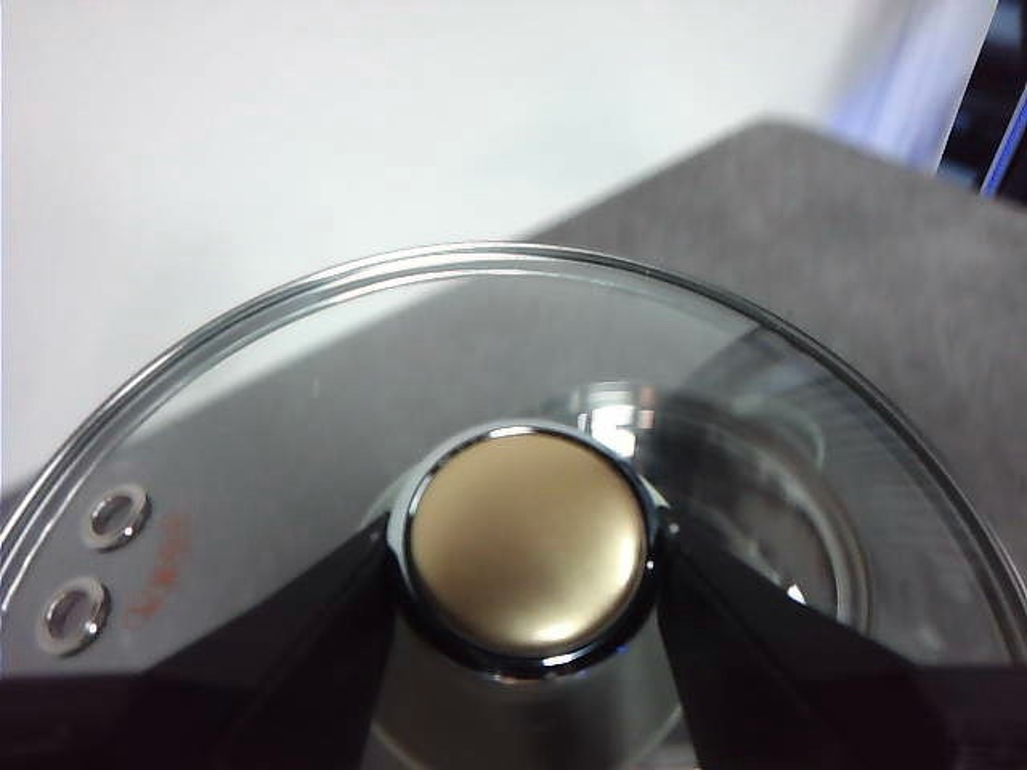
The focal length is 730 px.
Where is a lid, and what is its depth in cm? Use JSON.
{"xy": [889, 552], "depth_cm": 17.6}
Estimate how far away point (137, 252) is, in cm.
57.0
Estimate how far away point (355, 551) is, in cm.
11.1
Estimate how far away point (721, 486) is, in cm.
19.9
